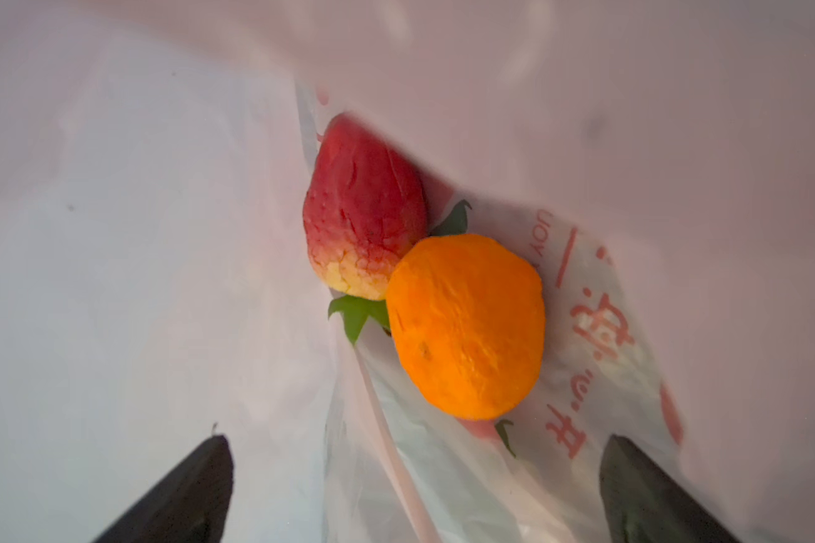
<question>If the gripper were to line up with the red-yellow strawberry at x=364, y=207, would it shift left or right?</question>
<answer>Left.</answer>
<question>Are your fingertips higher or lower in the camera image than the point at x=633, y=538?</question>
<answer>Higher.</answer>
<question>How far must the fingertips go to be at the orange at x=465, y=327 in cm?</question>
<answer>4.6 cm.</answer>
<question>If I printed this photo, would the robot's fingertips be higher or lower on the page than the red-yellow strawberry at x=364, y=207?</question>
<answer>Lower.</answer>
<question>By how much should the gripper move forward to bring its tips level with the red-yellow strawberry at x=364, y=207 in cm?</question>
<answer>8.6 cm.</answer>
